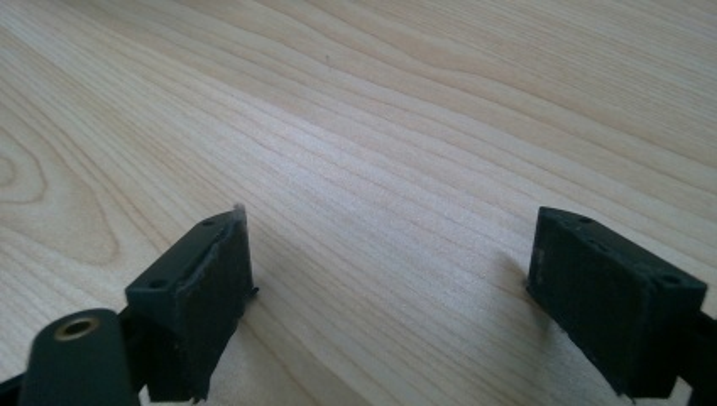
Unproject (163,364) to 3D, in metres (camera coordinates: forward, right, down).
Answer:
(0.061, -0.032, 0.027)

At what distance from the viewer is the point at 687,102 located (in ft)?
0.456

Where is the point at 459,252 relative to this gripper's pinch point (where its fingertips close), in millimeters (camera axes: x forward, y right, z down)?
(-3, 21, 8)

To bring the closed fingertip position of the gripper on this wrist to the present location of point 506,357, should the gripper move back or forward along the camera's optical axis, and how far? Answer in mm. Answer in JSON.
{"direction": "back", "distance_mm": 18}

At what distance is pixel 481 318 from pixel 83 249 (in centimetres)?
11.7

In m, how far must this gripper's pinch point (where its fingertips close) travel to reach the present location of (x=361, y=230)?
0.008

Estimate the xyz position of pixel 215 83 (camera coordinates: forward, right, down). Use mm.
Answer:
(143, -55, -46)

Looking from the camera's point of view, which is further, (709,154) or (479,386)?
(709,154)

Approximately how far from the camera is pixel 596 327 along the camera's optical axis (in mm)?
68

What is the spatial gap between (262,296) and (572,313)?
2.98 inches

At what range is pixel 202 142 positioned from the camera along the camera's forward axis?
0.129 meters

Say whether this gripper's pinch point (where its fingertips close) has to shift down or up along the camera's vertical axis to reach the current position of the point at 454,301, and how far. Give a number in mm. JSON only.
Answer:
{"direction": "down", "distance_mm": 21}

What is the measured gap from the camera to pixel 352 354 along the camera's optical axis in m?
0.095

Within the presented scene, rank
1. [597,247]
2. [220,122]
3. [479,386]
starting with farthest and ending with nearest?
1. [220,122]
2. [479,386]
3. [597,247]

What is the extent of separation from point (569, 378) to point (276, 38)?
0.158 metres

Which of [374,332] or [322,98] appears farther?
[322,98]

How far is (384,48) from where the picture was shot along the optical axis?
15.4 cm

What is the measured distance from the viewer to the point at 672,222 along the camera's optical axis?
114 mm

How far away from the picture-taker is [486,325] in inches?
3.89

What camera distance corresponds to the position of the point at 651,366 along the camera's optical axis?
0.198 ft

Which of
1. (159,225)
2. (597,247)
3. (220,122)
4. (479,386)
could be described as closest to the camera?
(597,247)

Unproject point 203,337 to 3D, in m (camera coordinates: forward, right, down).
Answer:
(0.066, -0.028, 0.024)

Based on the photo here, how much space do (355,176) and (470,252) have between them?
0.043 m

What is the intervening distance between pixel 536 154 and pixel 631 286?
0.075 meters

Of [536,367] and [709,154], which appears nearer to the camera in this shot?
[536,367]

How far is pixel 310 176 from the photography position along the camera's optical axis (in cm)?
12.2

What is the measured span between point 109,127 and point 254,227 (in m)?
0.070
